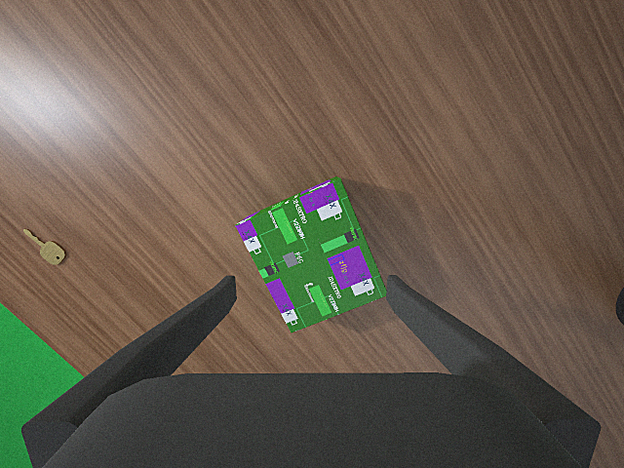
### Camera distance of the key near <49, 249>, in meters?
It's 0.340 m away.

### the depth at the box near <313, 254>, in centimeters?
It's roughly 28.0 cm from the lens.

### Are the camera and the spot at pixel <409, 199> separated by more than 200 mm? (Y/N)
Y

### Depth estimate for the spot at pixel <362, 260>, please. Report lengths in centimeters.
28.1 cm, roughly.

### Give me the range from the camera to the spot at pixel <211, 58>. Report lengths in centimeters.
It's roughly 29.0 cm from the lens.

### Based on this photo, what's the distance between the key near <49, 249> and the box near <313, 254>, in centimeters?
About 33.8 cm.

